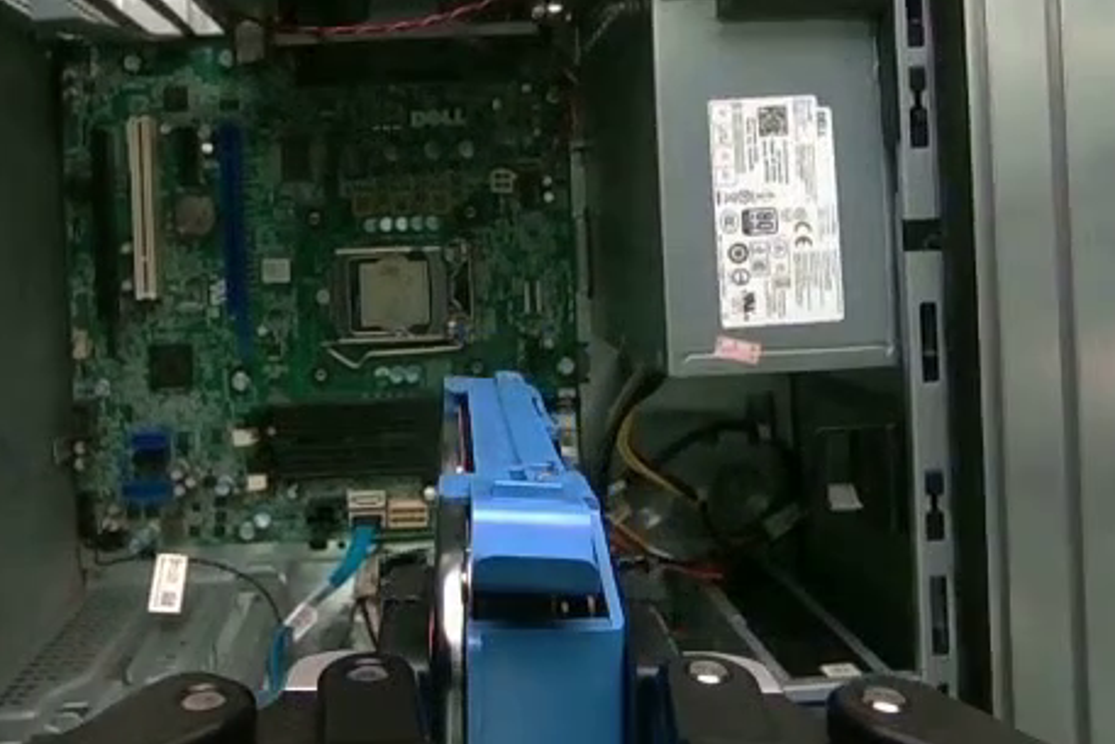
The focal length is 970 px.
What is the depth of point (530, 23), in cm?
32.6
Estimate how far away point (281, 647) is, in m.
0.41
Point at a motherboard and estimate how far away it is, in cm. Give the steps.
Location: (311, 240)
Edge pixels: (72, 297), (577, 290)
Apparent size = sqrt((577 - 72)^2 + (297 - 290)^2) = 505 px
True size ≈ 24.4 cm
Depth = focal length * true size / apparent size = 970 * 24.4 / 505 = 46.9 cm
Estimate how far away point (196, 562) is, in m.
0.42
